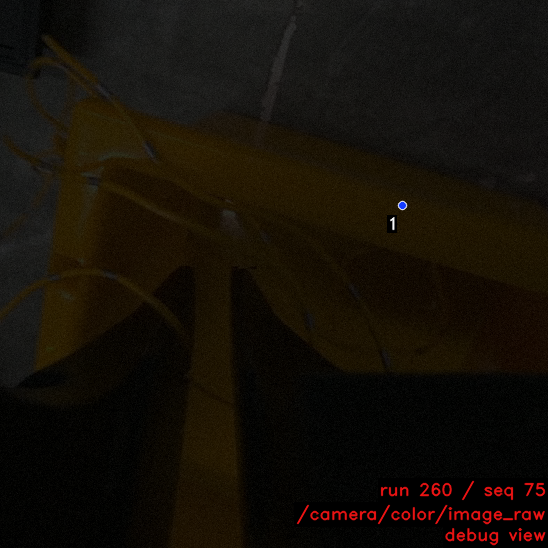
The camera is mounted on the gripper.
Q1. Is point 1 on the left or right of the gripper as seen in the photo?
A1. It's right for point 1.

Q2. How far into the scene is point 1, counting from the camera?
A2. Estimated at 3.7 in.

